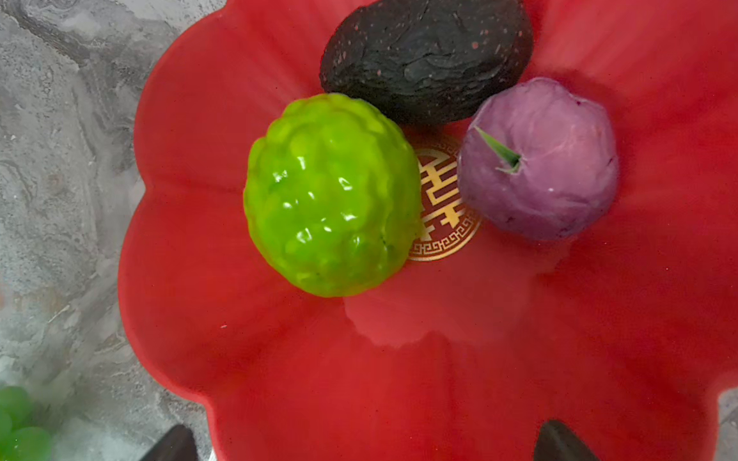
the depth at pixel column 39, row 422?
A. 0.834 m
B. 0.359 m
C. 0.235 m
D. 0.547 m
C
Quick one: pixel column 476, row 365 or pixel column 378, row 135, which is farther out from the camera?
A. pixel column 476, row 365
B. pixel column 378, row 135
A
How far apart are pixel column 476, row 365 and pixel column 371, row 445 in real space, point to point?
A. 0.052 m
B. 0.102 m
A
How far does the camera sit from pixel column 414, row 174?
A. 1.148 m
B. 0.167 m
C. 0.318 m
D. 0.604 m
B
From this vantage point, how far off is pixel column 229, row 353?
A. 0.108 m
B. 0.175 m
B
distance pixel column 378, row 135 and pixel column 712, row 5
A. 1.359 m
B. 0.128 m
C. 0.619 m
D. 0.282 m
B
